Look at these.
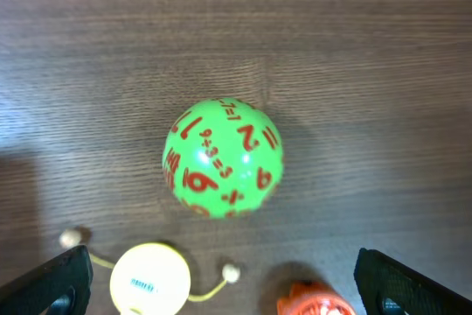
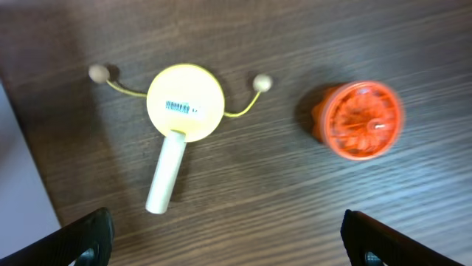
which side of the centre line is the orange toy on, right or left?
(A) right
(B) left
A
